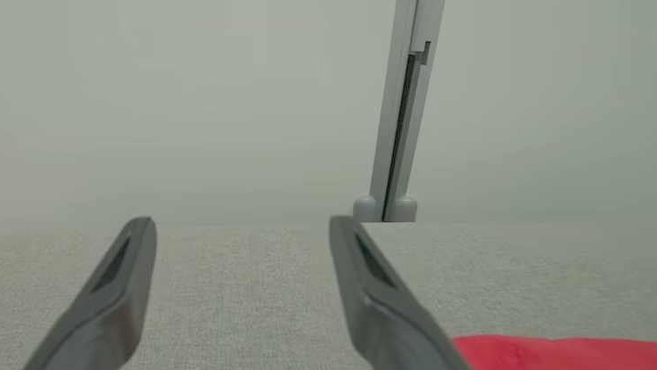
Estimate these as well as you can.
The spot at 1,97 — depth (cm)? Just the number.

61.4

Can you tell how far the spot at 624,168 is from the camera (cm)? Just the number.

85.7

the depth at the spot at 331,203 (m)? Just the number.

0.799

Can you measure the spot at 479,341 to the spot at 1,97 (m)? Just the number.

0.736

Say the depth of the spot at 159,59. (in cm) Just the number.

64.2

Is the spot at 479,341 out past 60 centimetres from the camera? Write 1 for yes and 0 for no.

0

